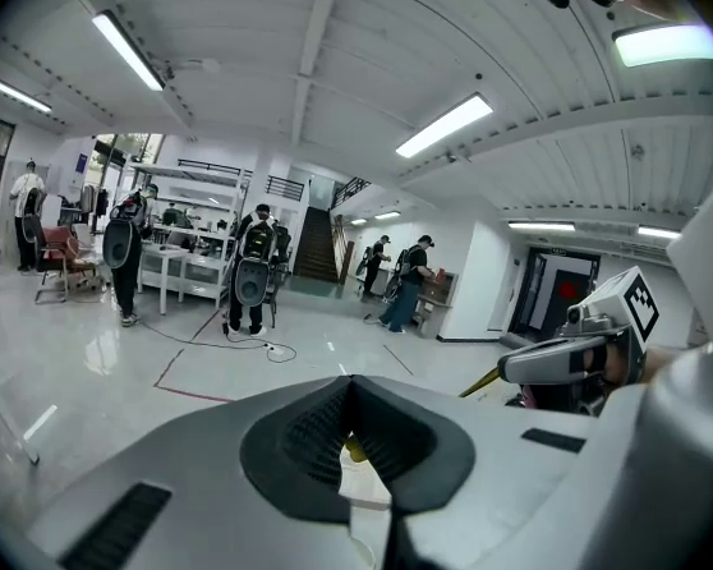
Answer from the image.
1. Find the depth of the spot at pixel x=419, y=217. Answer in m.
4.50 metres
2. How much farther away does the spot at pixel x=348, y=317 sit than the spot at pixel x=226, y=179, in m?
1.18 metres
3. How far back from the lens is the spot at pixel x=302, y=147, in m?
2.77 metres
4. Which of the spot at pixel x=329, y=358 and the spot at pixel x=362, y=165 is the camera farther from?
the spot at pixel x=362, y=165
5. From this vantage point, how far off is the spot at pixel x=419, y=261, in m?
3.28 metres
